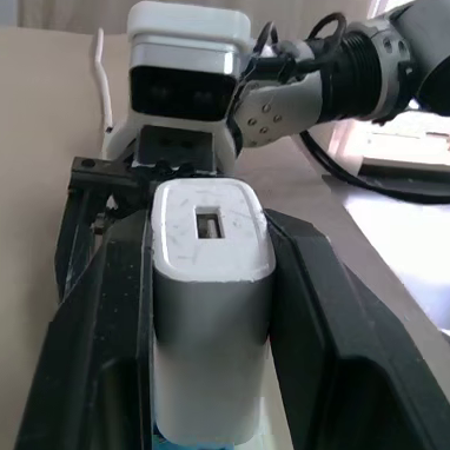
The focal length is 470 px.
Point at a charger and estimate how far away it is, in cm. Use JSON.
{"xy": [207, 342], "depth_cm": 8.3}
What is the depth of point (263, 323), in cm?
8.3
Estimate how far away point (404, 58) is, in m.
0.293
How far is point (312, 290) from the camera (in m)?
0.069
